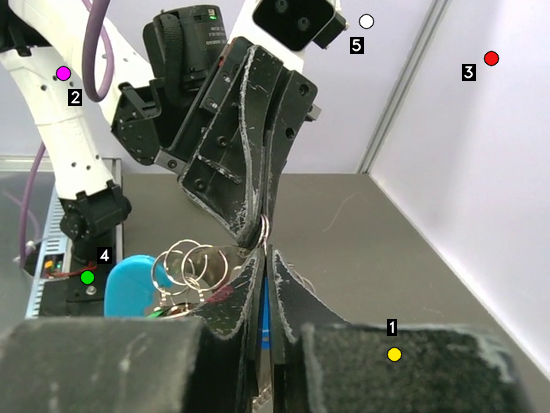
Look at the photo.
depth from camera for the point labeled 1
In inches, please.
Approximately 1.3 inches.

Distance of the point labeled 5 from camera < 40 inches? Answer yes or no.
Yes.

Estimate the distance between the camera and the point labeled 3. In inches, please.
Approximately 28.4 inches.

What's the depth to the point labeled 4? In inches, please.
Approximately 21.2 inches.

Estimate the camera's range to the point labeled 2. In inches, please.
Approximately 17.0 inches.

